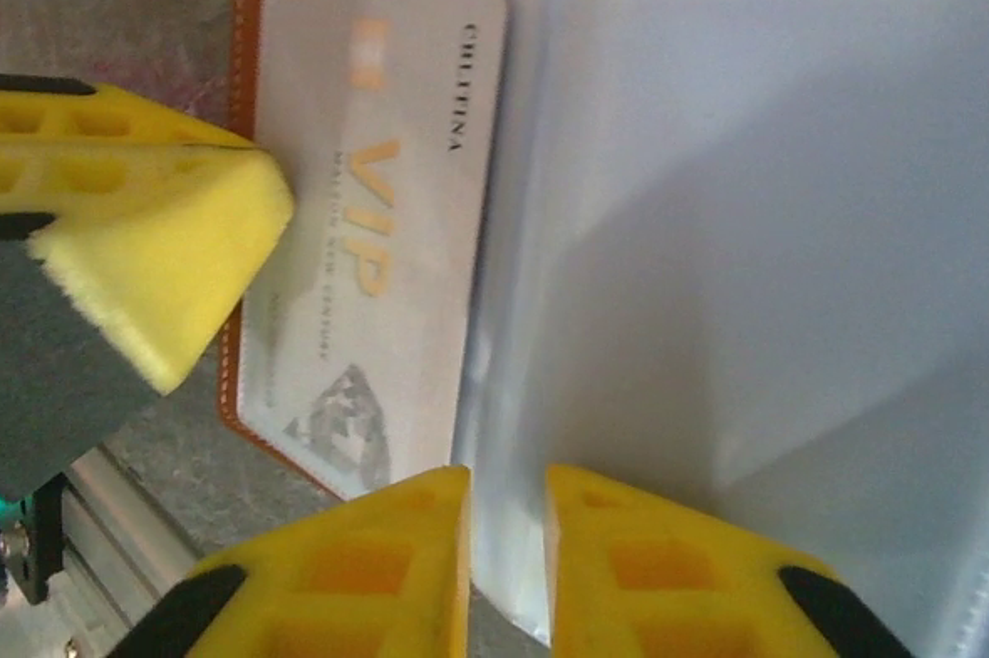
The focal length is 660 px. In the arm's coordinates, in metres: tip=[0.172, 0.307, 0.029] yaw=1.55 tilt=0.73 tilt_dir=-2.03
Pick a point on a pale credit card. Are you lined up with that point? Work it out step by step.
Pale credit card: at (379, 67)
Going straight down, the gripper lands at: (526, 486)
Gap right in the image ≈ -0.028 m
Gap up in the image ≈ 0.061 m
Image right, in the arm's axes = (cos(yaw), sin(yaw)) = (cos(1.55), sin(1.55)) = (0.021, 1.000)
Image up, in the arm's axes = (-sin(yaw), cos(yaw)) = (-1.000, 0.021)
Move = gap right * image right + gap up * image up = -0.028 * (0.021, 1.000) + 0.061 * (-1.000, 0.021) = (-0.062, -0.027) m
Goal = tip + move = (0.172, 0.307) + (-0.062, -0.027) = (0.110, 0.280) m
Distance to move = sqrt((-0.062)^2 + (-0.027)^2) = 0.068 m
Lined up (within 0.02 m)? 0.068 >= 0.02, so no
